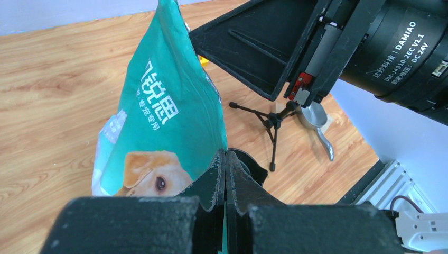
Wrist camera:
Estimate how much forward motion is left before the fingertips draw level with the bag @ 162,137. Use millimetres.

about 45 millimetres

